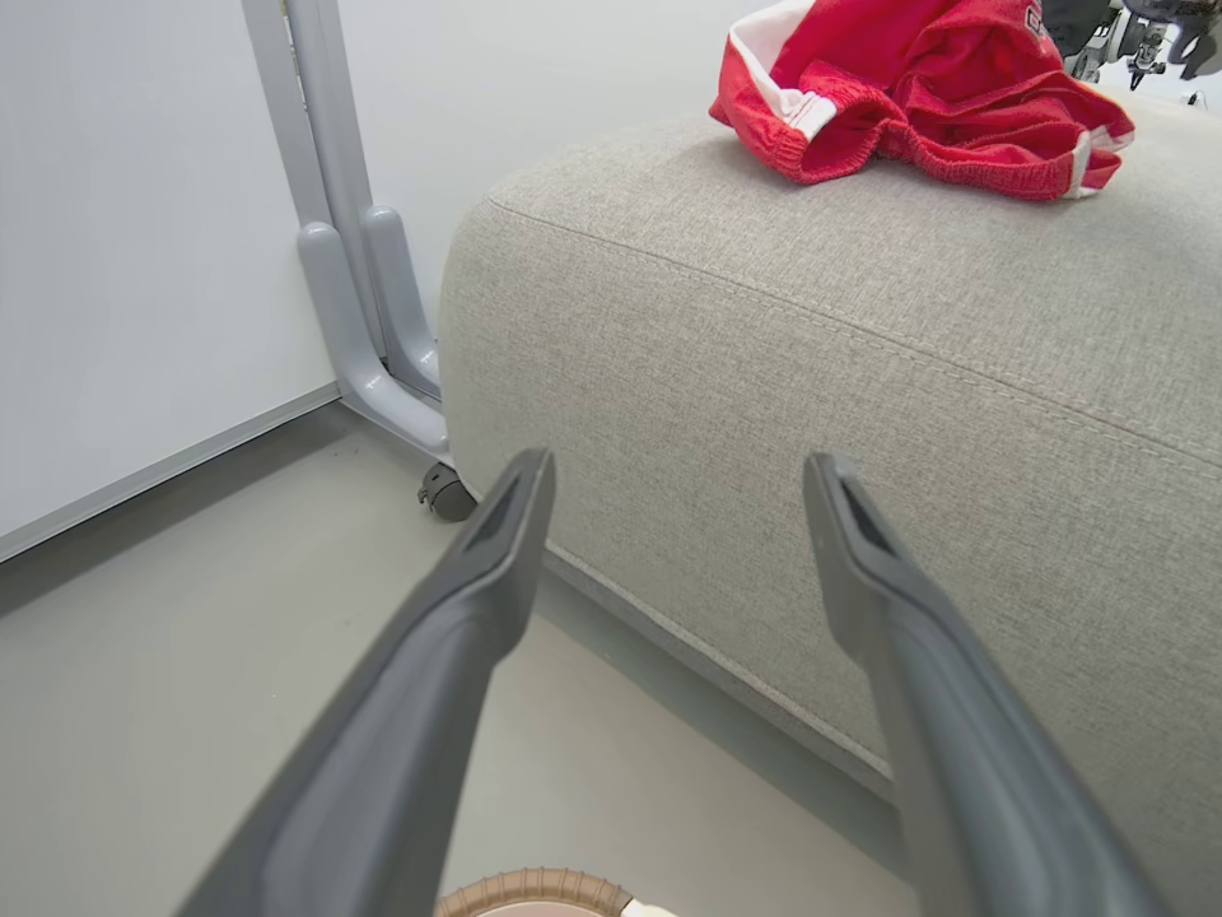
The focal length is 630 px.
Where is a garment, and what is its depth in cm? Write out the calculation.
Position in the image: (917, 80)
Edges: (720, 77), (1116, 106)
Span in the image = √((1116 - 720)² + (106 - 77)²) = 397 px
Real span ≈ 20.8 cm
Distance from the camera = focal length × real span / span in the image = 630 × 20.8 / 397 = 33.0 cm
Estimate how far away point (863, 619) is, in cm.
8.2
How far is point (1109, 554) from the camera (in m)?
0.22
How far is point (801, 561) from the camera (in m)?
0.29
